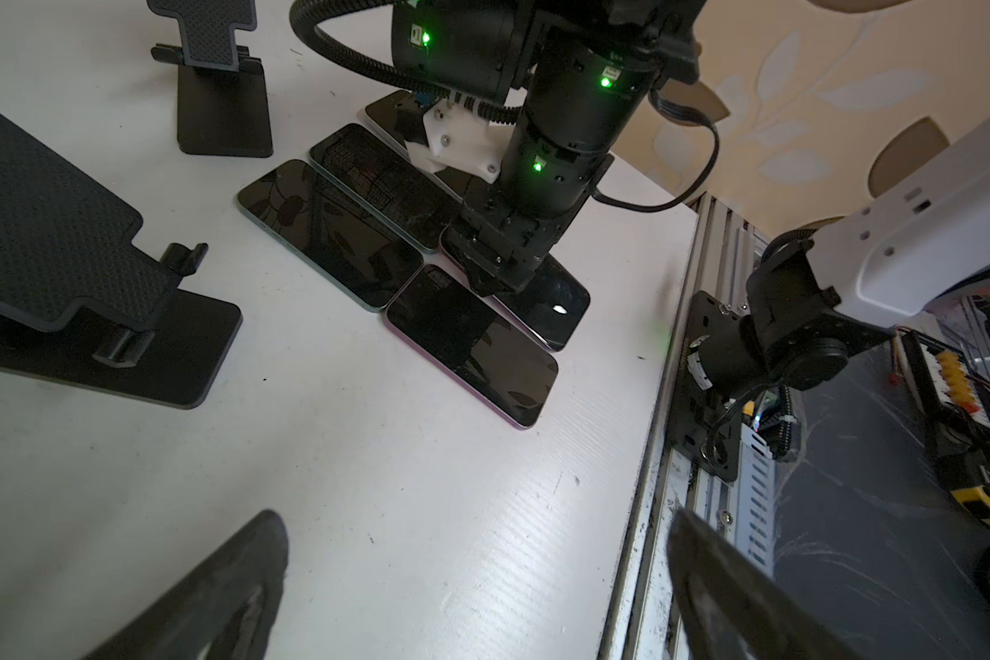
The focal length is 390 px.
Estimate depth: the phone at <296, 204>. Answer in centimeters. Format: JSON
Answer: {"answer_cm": 32.6}
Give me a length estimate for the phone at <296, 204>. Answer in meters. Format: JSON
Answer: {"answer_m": 0.146}
